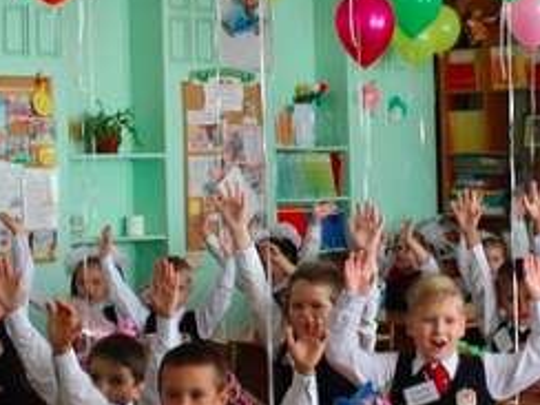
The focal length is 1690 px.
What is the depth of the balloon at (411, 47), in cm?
931.2
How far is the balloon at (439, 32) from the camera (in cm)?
943.4
